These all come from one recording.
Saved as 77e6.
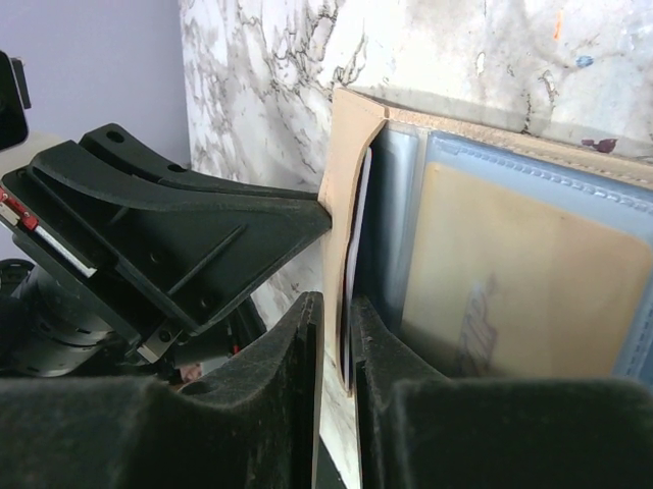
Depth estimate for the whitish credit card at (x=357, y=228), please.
5.6 inches
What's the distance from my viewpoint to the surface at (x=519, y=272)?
3.4 inches
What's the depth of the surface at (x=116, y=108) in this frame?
22.0 inches
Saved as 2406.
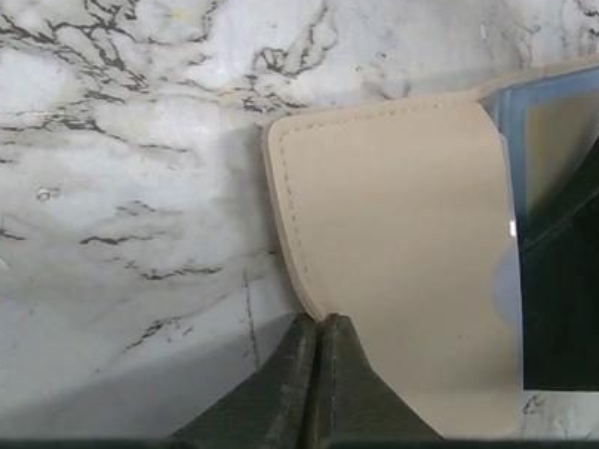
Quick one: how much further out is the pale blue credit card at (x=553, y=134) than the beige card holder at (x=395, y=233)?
1.3 inches
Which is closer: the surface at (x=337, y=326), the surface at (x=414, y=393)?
The surface at (x=337, y=326)
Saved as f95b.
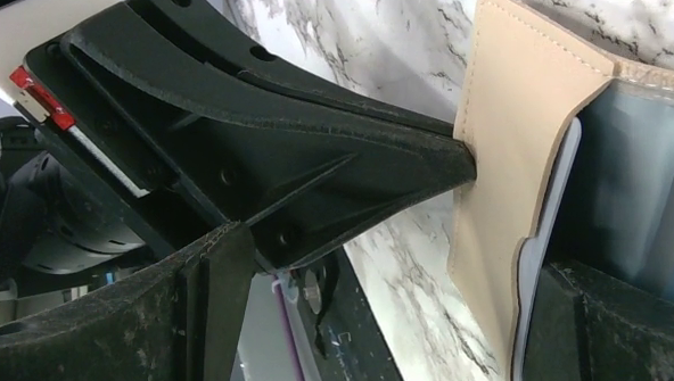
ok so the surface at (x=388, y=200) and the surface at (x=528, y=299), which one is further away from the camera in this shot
The surface at (x=388, y=200)
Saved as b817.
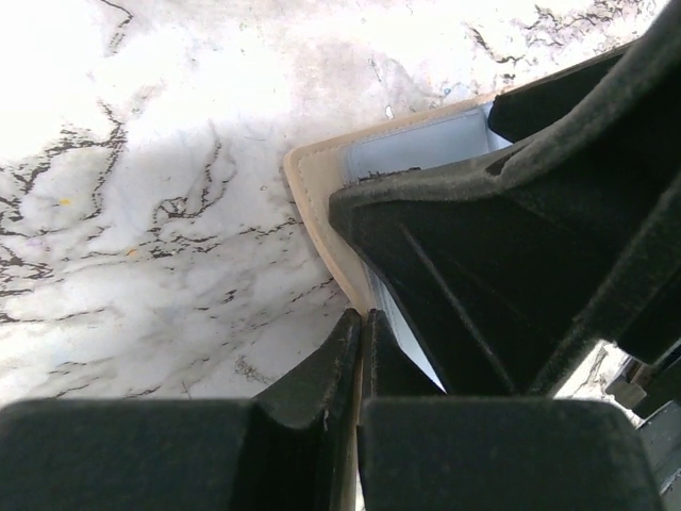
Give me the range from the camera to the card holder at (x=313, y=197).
5.7 inches
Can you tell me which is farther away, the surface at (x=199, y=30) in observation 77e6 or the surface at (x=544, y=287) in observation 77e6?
The surface at (x=199, y=30) in observation 77e6
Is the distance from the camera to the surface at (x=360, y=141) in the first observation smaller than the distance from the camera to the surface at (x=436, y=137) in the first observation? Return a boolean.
False
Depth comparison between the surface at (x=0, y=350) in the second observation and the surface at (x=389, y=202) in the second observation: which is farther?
The surface at (x=389, y=202) in the second observation
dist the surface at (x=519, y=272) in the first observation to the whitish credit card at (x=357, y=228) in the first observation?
2.5 inches
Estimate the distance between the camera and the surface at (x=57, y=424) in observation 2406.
4.9 inches
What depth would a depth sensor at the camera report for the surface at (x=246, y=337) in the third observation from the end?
5.7 inches
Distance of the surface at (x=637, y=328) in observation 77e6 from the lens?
2.6 inches
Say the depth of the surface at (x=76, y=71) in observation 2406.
4.9 inches
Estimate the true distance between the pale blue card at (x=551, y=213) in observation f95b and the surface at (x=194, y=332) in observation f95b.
3.3 inches
